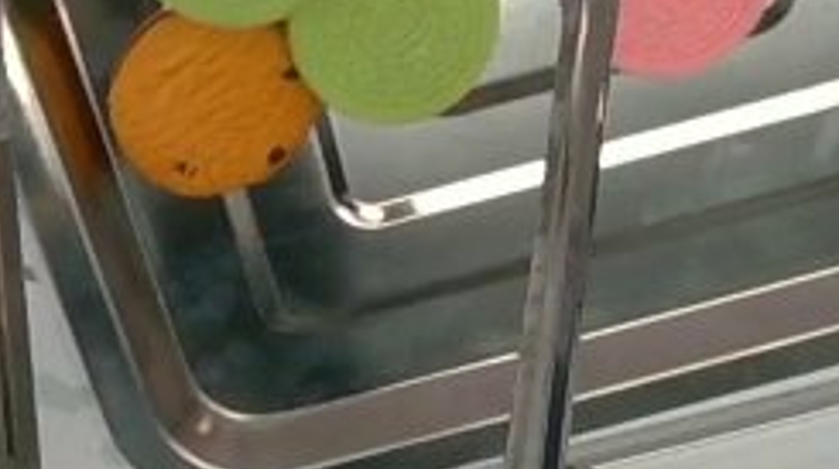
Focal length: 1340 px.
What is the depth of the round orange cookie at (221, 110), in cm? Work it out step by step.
True size ≈ 4.3 cm
Edge pixels: (110, 96), (313, 123)
Size in pixels = √((313 − 110)² + (123 − 96)²) = 205 px
Depth = focal length × true size / size in pixels = 1340 × 4.3 / 205 = 28.1 cm
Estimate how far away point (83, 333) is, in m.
0.30
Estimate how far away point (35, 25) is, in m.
0.27
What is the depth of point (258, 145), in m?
0.28
